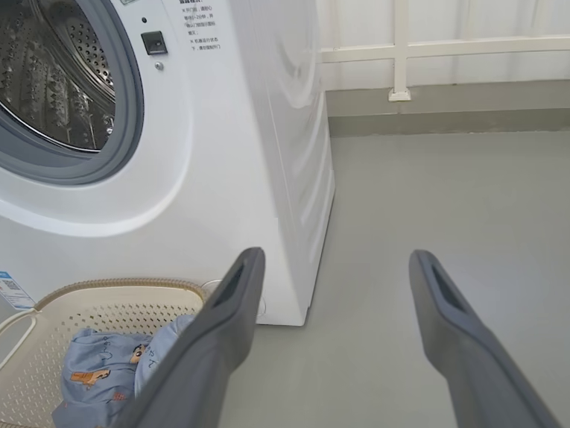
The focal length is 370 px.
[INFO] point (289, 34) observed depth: 48 cm
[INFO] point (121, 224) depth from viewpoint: 54 cm
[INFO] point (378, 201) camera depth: 85 cm
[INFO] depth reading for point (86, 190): 53 cm
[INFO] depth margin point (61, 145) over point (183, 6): 25 cm
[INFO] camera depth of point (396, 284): 65 cm
